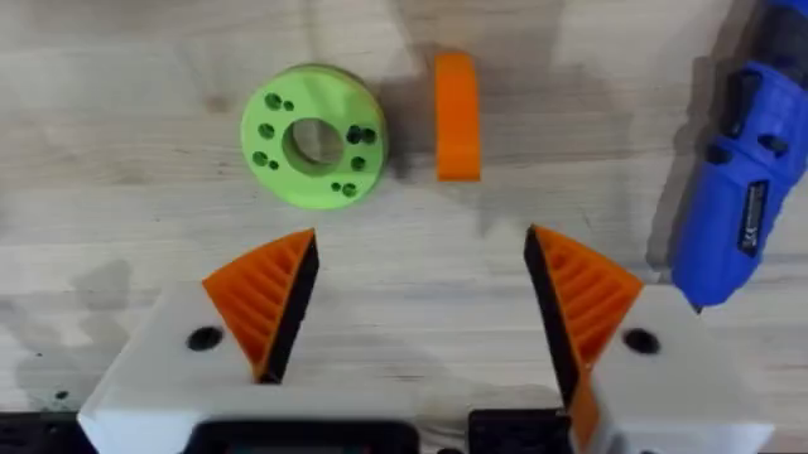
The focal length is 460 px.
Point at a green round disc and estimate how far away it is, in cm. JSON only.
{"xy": [312, 92], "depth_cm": 25.9}
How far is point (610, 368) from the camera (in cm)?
9.6
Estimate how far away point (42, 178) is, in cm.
31.7
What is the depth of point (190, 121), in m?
0.291
